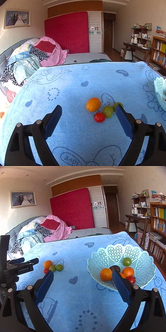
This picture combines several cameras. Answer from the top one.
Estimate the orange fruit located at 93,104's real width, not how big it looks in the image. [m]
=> About 0.04 m, judging by the image.
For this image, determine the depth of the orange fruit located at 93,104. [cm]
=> About 20 cm.
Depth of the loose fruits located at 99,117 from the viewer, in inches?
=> Estimated at 7 in.
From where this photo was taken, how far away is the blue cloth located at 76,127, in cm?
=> Somewhere near 17 cm.
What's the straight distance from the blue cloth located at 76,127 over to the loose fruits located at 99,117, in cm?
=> roughly 6 cm
